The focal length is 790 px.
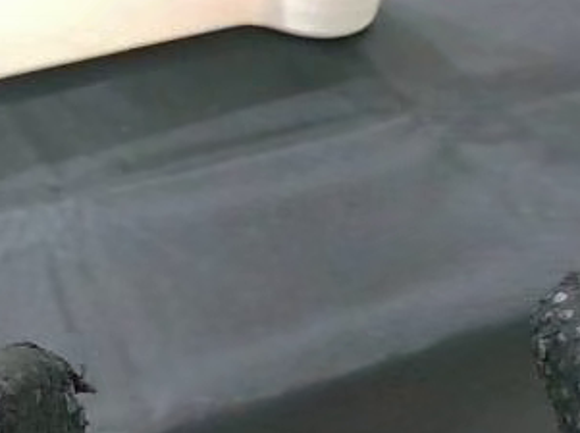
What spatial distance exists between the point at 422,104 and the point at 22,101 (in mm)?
141

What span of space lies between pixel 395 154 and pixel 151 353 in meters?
0.115

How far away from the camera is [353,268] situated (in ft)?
0.748

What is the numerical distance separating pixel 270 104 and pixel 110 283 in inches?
3.86

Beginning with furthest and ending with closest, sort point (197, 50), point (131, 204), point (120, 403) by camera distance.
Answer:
point (197, 50) → point (131, 204) → point (120, 403)

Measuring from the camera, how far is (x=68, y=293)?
20.6 centimetres

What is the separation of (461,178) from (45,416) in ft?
0.656

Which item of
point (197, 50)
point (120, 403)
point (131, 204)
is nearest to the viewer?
point (120, 403)

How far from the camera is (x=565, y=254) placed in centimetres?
24.5

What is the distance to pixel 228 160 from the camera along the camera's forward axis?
254 mm

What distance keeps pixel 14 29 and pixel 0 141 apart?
3.7cm

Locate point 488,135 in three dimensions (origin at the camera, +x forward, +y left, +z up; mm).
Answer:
(284, -70, 28)

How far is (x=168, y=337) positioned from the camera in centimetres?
20.1

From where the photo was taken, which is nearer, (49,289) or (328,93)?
(49,289)

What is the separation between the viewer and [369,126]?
0.278 metres

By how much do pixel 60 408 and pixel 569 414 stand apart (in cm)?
6.1

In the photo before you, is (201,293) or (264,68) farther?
(264,68)

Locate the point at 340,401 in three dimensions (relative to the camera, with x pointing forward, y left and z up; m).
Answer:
(0.203, -0.013, -0.049)

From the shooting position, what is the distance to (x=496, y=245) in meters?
0.243

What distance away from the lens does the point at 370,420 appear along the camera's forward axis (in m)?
0.210

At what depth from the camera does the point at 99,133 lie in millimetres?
255

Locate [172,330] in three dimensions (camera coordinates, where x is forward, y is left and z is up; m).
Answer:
(0.202, 0.031, -0.030)

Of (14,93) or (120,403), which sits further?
(14,93)
